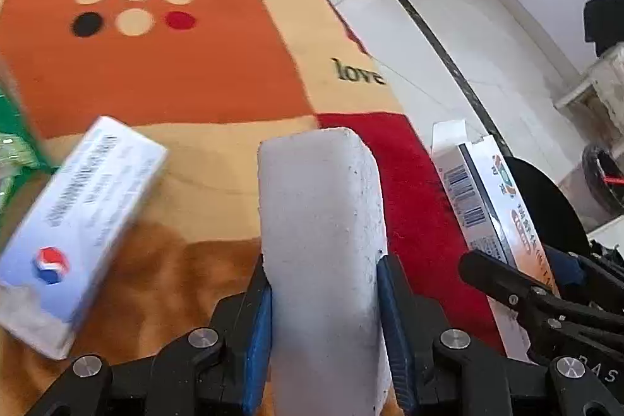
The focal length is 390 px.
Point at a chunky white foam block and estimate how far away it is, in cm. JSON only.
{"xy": [321, 267], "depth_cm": 8.7}
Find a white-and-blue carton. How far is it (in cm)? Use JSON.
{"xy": [81, 248], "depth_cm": 15.2}
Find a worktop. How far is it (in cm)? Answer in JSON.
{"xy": [220, 58], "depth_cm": 28.6}
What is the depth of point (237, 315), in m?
0.081
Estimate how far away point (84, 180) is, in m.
0.167
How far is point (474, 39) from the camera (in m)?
1.885
